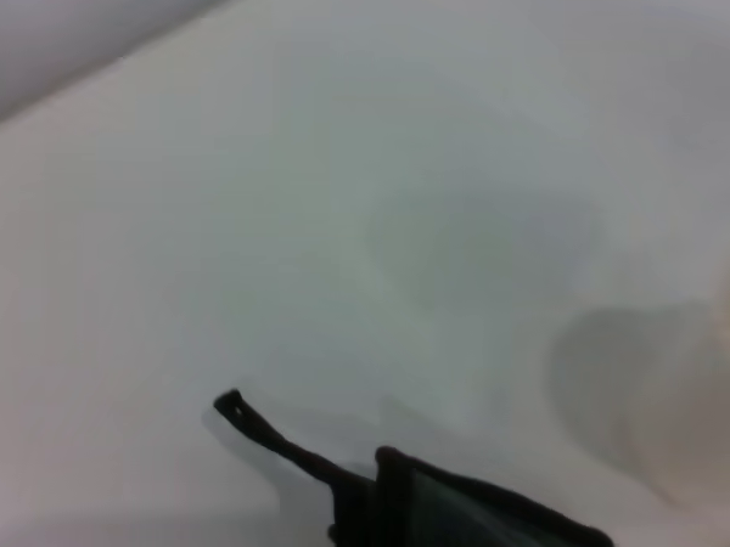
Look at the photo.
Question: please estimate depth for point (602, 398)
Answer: 275 mm

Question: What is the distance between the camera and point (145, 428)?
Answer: 241 mm

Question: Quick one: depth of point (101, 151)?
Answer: 303 mm

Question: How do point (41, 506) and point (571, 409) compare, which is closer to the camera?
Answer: Point (41, 506)

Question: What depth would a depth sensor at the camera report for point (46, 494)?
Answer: 225 mm

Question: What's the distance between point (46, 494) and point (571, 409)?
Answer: 178 mm

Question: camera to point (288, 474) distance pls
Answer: 240 mm

